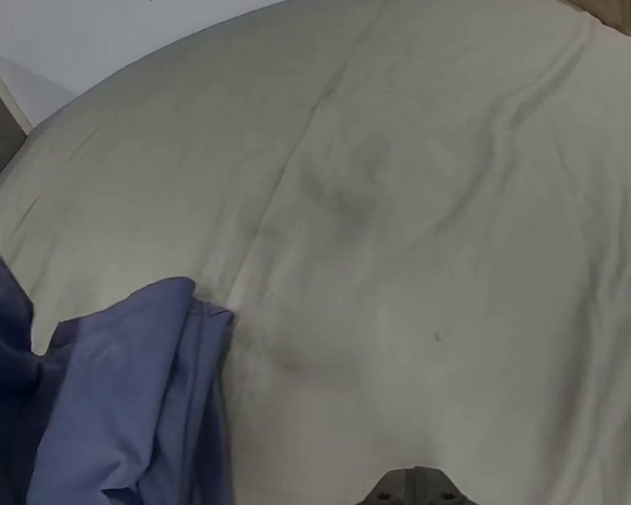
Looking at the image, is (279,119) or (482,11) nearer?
(279,119)

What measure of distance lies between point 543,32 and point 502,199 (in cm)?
35.6

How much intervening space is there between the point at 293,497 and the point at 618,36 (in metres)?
0.62

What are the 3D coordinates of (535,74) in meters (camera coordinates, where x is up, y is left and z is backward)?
(0.194, -0.213, -0.345)

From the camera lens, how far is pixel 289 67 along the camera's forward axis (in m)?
0.52

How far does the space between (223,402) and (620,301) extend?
0.753 ft

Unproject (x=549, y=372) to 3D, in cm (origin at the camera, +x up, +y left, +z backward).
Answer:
(-5.7, -11.1, -16.2)

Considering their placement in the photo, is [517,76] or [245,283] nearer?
[245,283]

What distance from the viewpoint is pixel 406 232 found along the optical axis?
0.25 meters

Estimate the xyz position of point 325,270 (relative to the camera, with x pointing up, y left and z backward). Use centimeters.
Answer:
(-1.1, -0.6, -25.0)

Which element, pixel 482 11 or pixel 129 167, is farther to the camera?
pixel 482 11

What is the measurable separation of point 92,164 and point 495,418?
24.00 inches

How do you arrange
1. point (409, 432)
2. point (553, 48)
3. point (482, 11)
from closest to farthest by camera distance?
1. point (409, 432)
2. point (553, 48)
3. point (482, 11)

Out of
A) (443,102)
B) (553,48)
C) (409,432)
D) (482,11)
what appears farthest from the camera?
(482,11)

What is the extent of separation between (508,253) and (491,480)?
13.1 cm

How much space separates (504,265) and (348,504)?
0.15m

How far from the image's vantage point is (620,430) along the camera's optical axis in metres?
0.13

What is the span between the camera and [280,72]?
0.51 m

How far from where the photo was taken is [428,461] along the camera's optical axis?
6.16 inches

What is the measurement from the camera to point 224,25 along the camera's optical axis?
903 mm

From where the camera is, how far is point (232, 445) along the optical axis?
0.20 meters

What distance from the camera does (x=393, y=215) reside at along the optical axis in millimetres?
263

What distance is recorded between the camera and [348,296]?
23.2 centimetres
